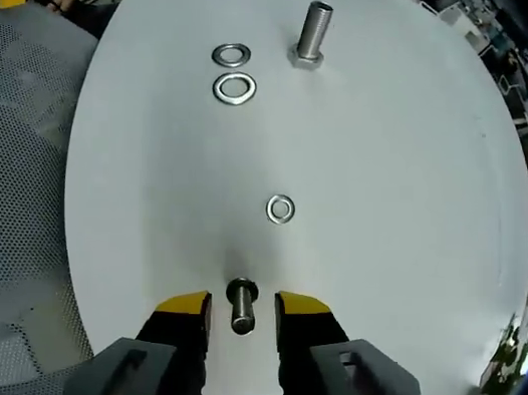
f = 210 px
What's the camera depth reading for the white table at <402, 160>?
15 centimetres
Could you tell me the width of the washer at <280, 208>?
2 centimetres
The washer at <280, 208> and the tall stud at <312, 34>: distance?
15 centimetres
